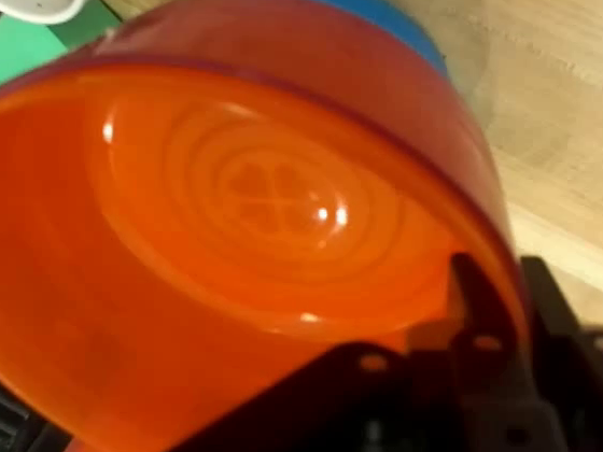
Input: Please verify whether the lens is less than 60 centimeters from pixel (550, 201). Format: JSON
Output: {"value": true}
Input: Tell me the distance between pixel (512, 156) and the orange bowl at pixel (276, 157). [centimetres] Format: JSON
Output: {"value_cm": 14.9}
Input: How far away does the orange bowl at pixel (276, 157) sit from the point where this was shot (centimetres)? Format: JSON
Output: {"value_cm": 19.7}
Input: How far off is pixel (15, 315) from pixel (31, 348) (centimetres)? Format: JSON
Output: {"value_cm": 0.9}
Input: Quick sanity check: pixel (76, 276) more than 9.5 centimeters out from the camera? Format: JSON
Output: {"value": true}
